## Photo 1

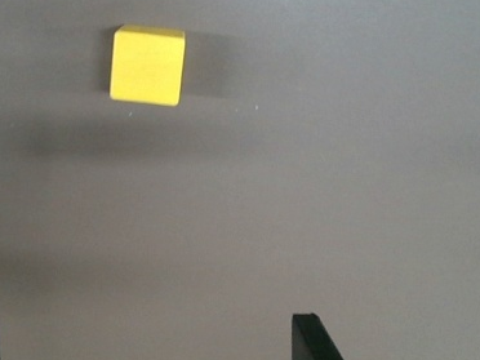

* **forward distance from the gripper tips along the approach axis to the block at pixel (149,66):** 21.4 centimeters
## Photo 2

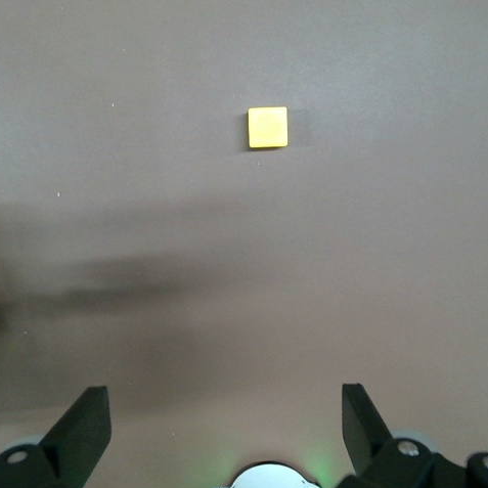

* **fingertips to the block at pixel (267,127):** 3.5 centimeters to the right, 17.5 centimeters up, 38.2 centimeters forward
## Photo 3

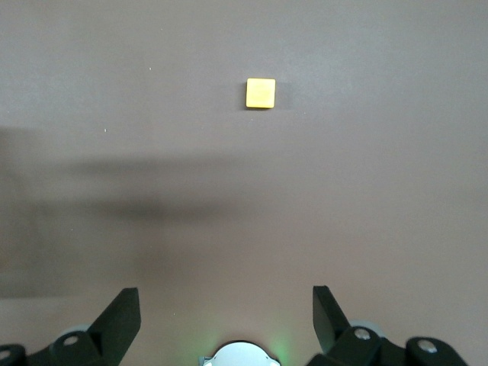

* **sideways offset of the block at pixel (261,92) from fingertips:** 4.2 centimeters to the right
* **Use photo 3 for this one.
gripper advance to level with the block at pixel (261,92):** 39.7 centimeters
